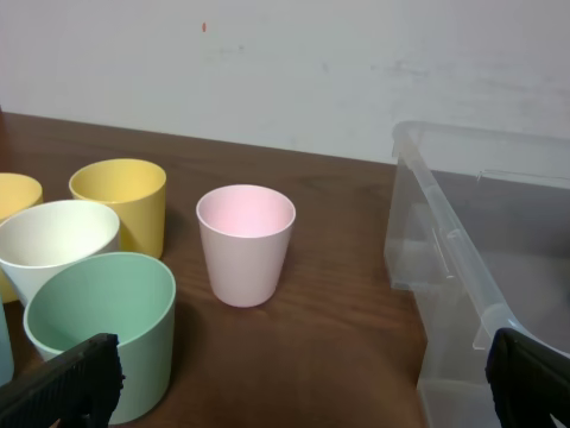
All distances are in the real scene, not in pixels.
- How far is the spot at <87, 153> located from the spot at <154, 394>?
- roughly 42.0 centimeters
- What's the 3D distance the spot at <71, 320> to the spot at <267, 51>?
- 44.1 centimeters or so.
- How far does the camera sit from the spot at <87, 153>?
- About 55.6 centimeters.
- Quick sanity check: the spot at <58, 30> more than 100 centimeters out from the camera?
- No
